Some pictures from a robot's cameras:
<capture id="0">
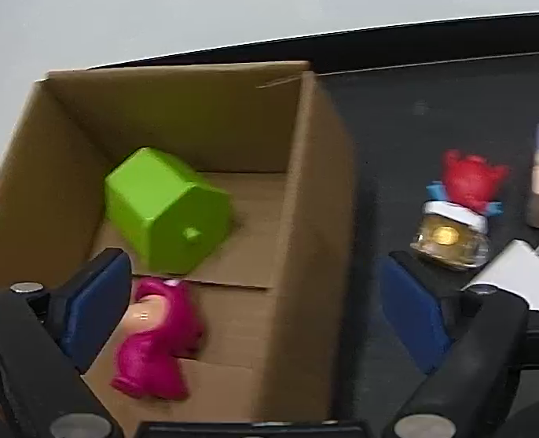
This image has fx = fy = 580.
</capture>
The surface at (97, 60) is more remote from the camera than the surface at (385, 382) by 15.8 centimetres.
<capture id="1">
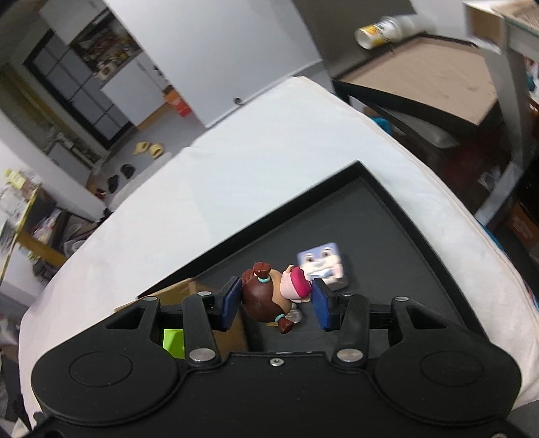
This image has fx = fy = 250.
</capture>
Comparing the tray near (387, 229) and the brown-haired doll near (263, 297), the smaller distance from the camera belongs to the brown-haired doll.
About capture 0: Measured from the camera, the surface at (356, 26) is 37.3 centimetres away.
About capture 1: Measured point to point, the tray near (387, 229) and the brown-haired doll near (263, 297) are 20.6 centimetres apart.
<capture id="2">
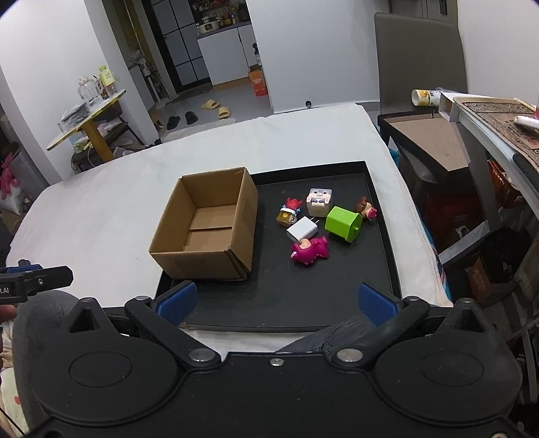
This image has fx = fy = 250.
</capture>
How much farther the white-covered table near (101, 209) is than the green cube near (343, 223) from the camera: 29.6 centimetres.
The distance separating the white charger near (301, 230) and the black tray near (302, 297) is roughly 12.0 centimetres.
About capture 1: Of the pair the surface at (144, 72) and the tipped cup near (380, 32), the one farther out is the surface at (144, 72).
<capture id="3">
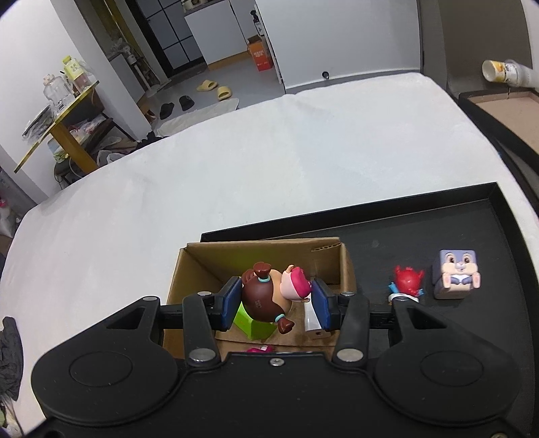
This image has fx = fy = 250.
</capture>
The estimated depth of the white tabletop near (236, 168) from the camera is 43.4 centimetres.
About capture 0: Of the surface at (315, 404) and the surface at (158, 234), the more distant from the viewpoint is the surface at (158, 234).
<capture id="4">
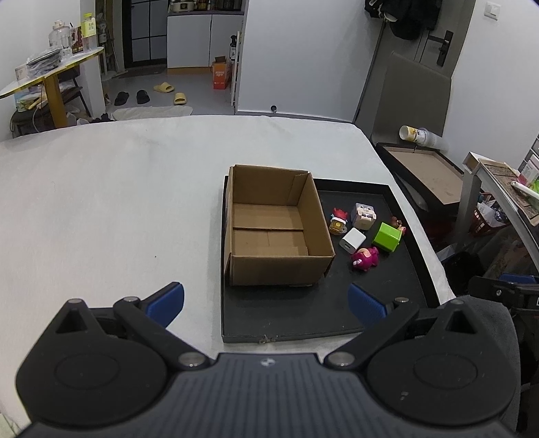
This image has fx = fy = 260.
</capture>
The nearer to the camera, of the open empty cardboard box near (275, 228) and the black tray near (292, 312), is the black tray.
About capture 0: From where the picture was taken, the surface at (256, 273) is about 30.3 centimetres away.
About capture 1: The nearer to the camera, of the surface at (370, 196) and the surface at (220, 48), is the surface at (370, 196).
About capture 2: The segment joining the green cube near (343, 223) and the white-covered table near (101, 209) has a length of 75.6 centimetres.
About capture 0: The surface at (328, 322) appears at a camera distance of 25.1 centimetres.
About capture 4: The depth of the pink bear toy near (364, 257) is 43.7 centimetres.
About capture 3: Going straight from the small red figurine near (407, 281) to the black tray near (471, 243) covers 11.0 centimetres.
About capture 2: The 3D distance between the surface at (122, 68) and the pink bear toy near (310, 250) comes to 210.2 centimetres.
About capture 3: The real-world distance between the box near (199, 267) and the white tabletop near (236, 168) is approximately 23.5 centimetres.
